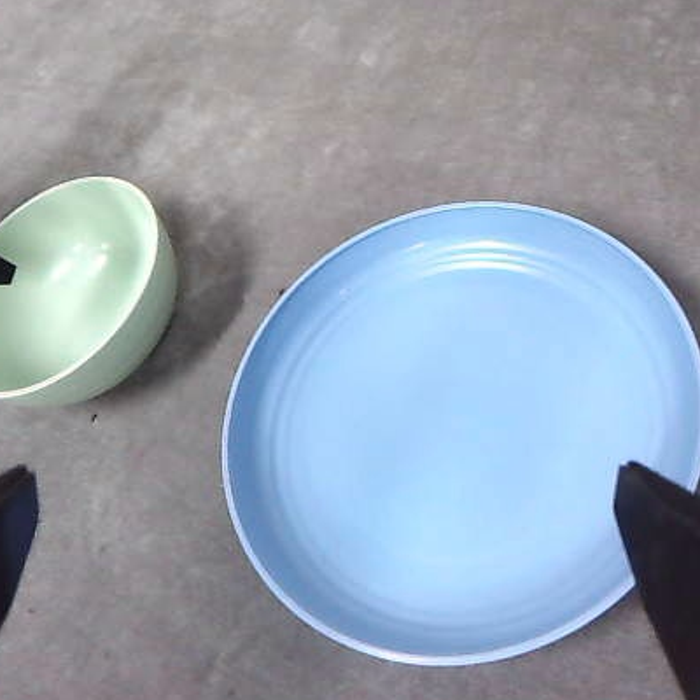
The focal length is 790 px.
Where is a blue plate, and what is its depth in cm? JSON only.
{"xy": [445, 394], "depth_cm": 34.5}
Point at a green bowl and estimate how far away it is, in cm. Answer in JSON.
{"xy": [49, 338], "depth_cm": 46.4}
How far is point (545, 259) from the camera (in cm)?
35.1
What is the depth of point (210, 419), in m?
0.393
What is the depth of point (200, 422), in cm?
39.4
